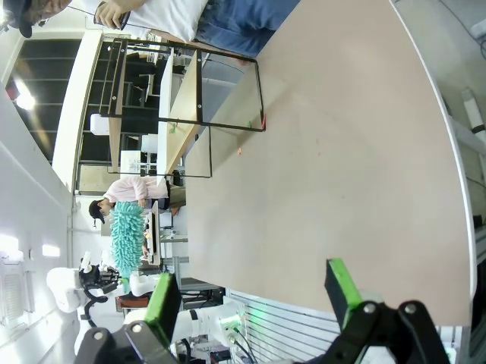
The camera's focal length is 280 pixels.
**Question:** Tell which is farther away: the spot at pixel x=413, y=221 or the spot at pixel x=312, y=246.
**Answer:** the spot at pixel x=312, y=246

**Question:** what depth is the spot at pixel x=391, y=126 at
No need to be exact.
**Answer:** ~31 centimeters

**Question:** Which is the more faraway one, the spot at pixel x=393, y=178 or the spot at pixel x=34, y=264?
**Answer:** the spot at pixel x=34, y=264

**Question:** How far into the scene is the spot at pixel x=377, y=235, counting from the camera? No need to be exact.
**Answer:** ~33 centimeters

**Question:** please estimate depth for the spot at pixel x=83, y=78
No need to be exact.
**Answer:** ~501 centimeters

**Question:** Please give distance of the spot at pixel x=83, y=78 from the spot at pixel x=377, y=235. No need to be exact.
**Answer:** ~646 centimeters

